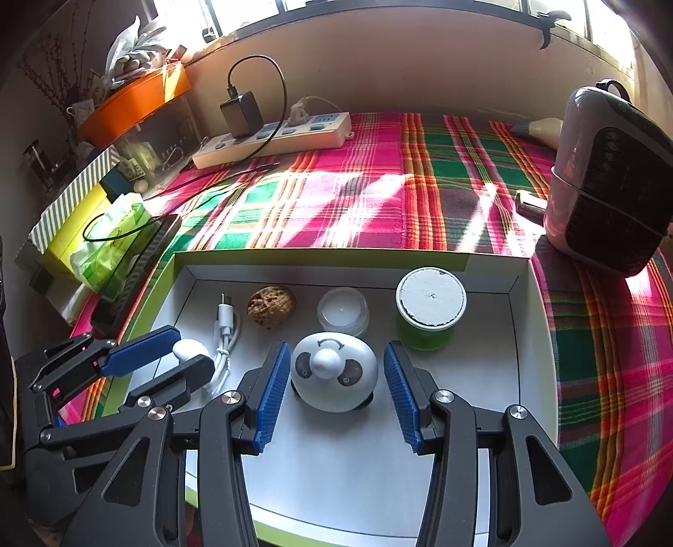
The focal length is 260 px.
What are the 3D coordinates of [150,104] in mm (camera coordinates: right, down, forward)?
(-321, -312, 284)

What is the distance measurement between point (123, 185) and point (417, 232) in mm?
586

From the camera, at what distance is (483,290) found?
13.8cm

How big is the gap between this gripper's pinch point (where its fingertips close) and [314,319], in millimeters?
32

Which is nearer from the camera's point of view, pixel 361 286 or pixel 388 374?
pixel 388 374

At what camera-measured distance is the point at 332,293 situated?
14.2cm

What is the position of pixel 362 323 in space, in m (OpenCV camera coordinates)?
(0.014, 0.021, 0.129)

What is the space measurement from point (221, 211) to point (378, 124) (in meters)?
0.249

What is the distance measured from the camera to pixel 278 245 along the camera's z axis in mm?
199

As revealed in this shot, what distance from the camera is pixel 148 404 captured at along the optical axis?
2.91 inches

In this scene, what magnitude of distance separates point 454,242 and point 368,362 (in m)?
0.111

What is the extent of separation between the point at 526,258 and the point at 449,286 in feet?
0.165

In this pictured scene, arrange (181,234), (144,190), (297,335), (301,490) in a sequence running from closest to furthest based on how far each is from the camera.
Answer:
(301,490)
(297,335)
(181,234)
(144,190)

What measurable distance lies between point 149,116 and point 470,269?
0.538m

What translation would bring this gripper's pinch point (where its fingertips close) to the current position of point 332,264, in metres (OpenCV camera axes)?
(-0.002, -0.046, 0.019)

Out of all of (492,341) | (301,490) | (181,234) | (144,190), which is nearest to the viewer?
(301,490)

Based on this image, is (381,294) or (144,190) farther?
(144,190)

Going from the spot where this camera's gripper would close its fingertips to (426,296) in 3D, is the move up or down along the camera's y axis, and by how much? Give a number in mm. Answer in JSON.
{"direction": "up", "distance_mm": 30}

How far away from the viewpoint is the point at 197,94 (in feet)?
1.275

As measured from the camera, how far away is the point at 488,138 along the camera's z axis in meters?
0.262

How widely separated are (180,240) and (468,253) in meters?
0.267

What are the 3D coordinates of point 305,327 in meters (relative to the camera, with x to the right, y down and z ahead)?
(-0.017, 0.027, 0.153)

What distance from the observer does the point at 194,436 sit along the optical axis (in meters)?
0.062

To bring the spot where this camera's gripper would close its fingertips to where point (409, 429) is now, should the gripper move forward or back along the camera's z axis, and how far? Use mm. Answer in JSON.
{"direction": "back", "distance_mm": 56}

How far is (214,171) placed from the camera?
0.331 meters

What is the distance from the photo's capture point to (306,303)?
0.162 metres
